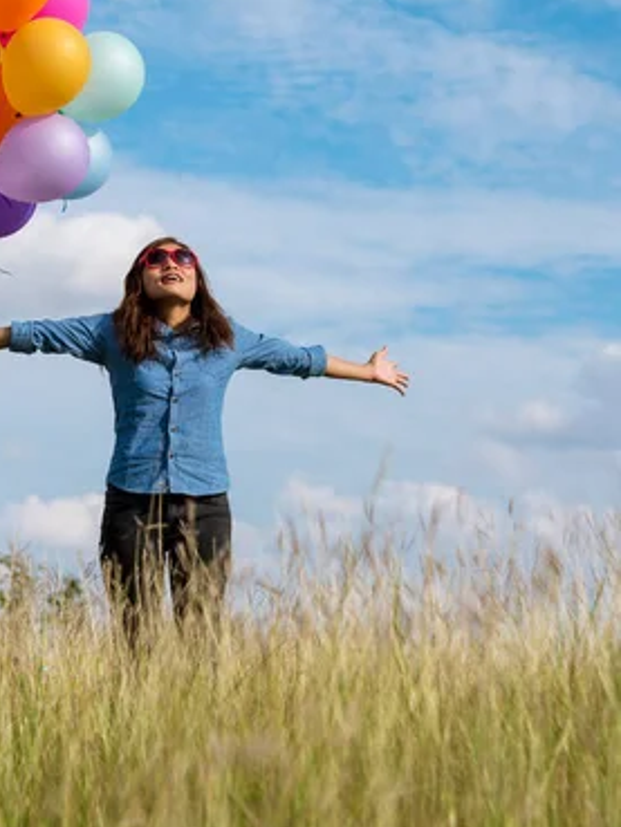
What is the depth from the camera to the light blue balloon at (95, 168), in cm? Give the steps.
Edges: (103, 133), (78, 200)
Actual span across the view ≈ 35.7 cm
Span in the image = √((103 − 78)² + (200 − 133)²) = 72 px
Focal length ≈ 1540 px
Distance = focal length × actual span ÷ span in the image = 1540 × 35.7 ÷ 72 = 763.6 cm
